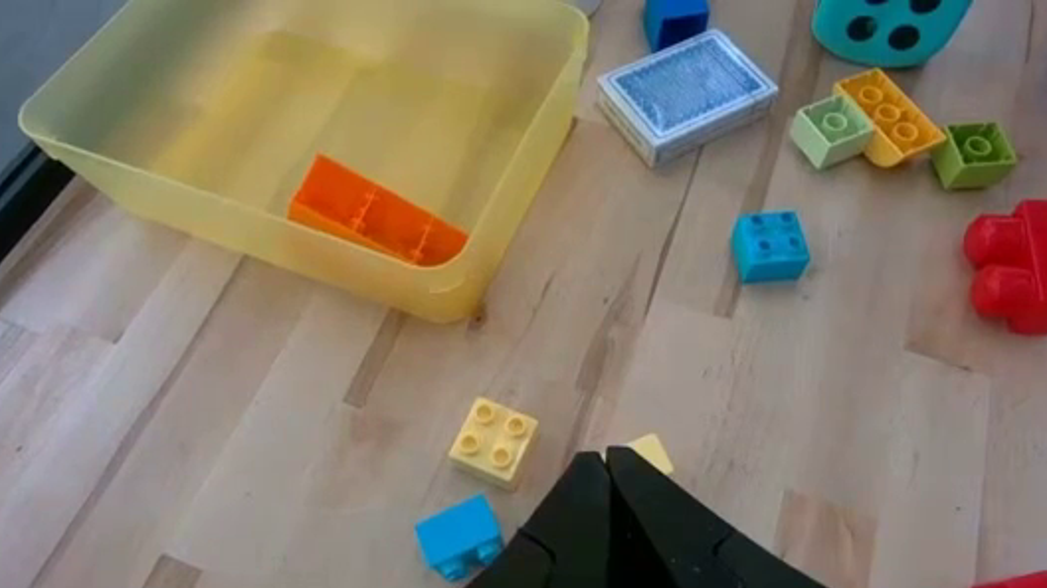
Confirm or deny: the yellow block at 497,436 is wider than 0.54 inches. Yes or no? Yes
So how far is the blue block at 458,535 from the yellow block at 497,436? 2.0 inches
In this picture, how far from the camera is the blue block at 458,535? 10.4 inches
